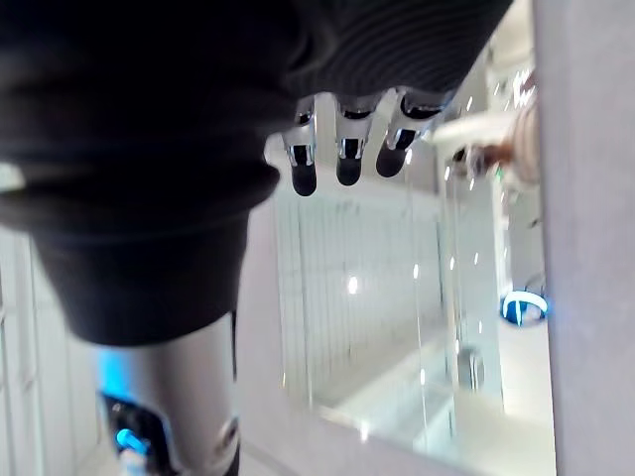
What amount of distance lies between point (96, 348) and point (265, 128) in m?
0.060

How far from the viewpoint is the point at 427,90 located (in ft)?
0.242

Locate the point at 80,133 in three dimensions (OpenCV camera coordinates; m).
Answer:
(-0.036, -0.018, 0.046)

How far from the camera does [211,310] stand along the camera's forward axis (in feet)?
0.220

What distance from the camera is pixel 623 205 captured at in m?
0.436

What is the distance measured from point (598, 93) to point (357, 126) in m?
0.545

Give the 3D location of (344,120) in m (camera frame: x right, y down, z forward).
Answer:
(0.016, -0.059, 0.137)

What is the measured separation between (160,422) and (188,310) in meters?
0.029

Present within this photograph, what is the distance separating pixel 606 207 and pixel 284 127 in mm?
600

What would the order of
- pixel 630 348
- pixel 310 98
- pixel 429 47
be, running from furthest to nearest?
pixel 630 348 → pixel 310 98 → pixel 429 47

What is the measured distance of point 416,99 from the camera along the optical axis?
9.8 centimetres

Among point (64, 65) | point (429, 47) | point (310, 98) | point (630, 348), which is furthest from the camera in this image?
point (630, 348)

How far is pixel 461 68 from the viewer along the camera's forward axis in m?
0.069

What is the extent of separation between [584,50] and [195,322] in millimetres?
667

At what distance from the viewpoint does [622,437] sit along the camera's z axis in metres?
0.415

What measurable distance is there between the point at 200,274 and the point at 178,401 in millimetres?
31

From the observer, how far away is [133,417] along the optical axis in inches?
2.70

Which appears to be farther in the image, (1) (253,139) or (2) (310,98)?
(2) (310,98)

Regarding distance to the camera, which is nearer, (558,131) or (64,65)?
(64,65)

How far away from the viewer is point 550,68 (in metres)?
0.475

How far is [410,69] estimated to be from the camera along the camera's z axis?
6.8 centimetres

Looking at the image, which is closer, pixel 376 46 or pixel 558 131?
pixel 376 46

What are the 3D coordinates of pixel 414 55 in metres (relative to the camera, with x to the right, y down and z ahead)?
(0.023, -0.042, 0.064)
